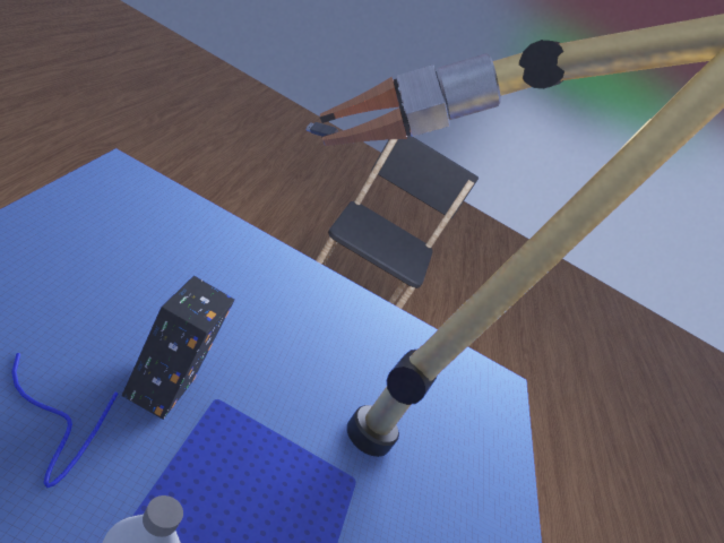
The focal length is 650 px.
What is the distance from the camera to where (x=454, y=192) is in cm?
282.1

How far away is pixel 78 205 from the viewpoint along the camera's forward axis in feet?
3.737

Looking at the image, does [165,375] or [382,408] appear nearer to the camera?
[165,375]

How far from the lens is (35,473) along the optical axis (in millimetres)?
718

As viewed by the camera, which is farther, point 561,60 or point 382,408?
point 382,408

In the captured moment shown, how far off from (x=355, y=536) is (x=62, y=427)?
1.311 ft

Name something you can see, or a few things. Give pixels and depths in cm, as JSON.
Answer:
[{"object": "box", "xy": [177, 346], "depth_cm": 80.3}]

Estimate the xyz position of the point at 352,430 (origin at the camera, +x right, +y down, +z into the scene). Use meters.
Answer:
(-0.015, 0.246, 0.999)

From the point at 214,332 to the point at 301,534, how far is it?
0.926ft

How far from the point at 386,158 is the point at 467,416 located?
70.49 inches

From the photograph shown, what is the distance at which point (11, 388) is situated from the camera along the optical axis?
2.583 feet

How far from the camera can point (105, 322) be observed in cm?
94.9

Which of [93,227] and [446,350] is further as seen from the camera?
[93,227]

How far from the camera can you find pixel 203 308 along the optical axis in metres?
0.819

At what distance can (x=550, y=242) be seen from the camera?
80.3 centimetres

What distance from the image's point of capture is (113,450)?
788mm

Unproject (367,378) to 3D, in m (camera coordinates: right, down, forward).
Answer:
(0.009, 0.191, 1.152)

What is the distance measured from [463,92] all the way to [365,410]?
505 mm
